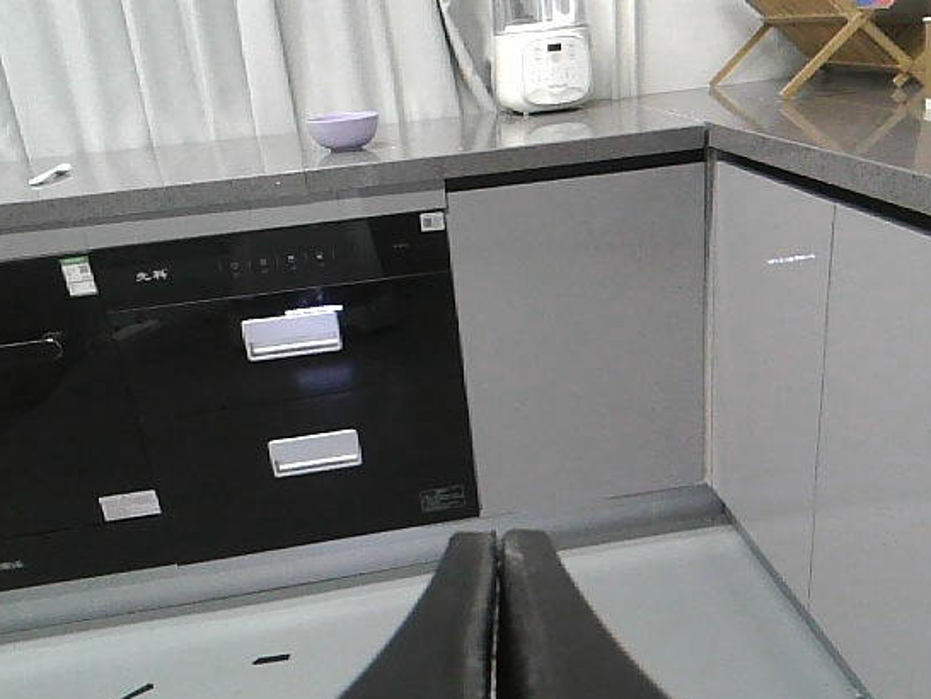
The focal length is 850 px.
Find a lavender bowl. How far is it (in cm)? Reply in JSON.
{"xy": [345, 130], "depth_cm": 151.0}
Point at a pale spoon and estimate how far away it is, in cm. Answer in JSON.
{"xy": [48, 173], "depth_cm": 158.5}
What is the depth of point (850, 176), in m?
1.041
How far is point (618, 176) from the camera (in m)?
1.470
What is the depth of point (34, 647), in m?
1.640
